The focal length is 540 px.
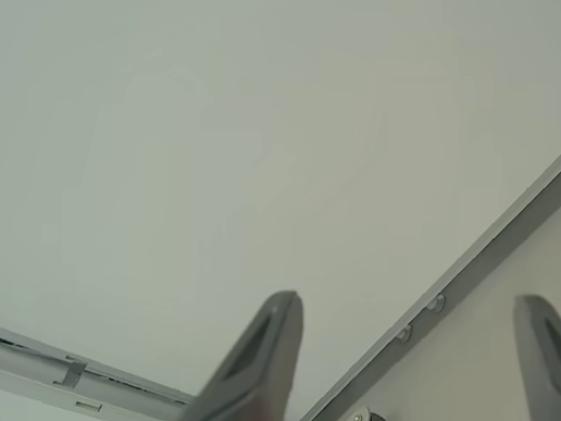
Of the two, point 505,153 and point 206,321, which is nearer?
point 505,153

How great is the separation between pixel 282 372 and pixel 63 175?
2.546 feet

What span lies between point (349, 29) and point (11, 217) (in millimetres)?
542

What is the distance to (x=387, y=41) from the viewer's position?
0.690 metres

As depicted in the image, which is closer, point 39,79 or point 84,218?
point 39,79

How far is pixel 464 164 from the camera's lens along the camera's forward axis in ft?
2.501

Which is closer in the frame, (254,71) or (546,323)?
(546,323)

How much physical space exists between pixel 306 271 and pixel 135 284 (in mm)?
273

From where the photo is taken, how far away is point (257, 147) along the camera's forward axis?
30.64 inches

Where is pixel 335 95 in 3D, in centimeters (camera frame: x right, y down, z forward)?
(7.3, -14.8, 73.1)

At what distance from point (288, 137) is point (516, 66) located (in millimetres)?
313

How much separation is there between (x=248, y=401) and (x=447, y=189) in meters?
0.747

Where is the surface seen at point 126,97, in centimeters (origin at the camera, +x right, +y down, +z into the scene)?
(-18.5, -13.6, 74.8)

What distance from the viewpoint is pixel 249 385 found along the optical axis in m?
0.086

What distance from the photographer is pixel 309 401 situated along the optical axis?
1.063 metres

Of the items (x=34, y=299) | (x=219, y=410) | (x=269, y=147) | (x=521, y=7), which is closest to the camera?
(x=219, y=410)

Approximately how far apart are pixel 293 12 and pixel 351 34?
0.237ft

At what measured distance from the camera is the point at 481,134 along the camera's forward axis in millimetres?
738

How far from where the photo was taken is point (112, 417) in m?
0.932

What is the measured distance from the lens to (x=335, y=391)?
1042 mm

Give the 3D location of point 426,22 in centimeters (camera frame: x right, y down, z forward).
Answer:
(17.8, -22.7, 67.5)

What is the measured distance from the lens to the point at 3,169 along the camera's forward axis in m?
0.808

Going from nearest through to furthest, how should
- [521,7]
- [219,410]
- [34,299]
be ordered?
[219,410] → [521,7] → [34,299]
